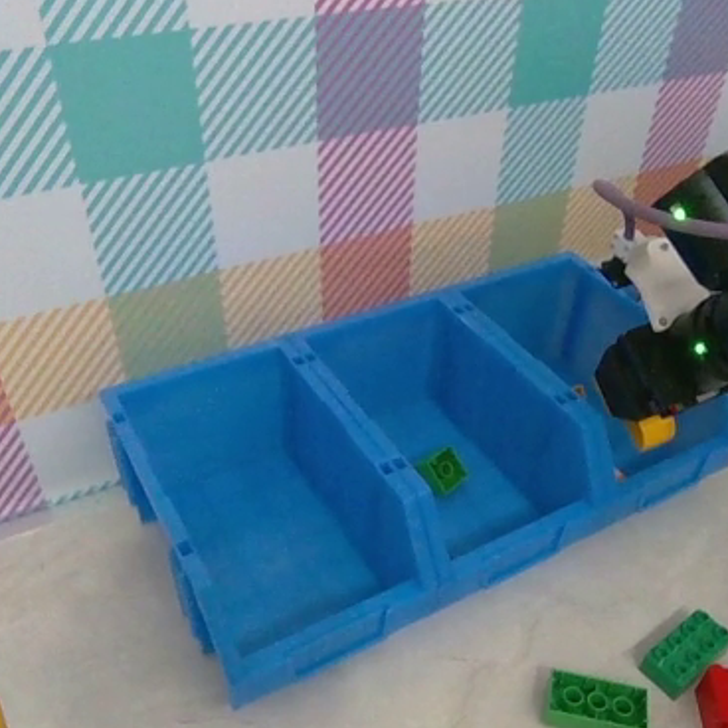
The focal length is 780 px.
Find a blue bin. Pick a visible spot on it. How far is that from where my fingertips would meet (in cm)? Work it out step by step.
Where the fingertips would meet: at (393, 724), depth ≈ 9.3 cm
Blue bin: at (337, 637), depth ≈ 50.1 cm
Ahead = object depth − fingertip depth = 50.1 − 9.3 = 40.8 cm
Right of the fingertips ≈ -3.3 cm
Down from the fingertips ≈ 9.9 cm
Total distance = √(ahead² + right² + down²) = √(40.8² + (-3.3)² + 9.9²) = 42.1 cm
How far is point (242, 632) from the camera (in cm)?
55.4
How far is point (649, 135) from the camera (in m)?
0.749
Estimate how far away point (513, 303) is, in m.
0.736
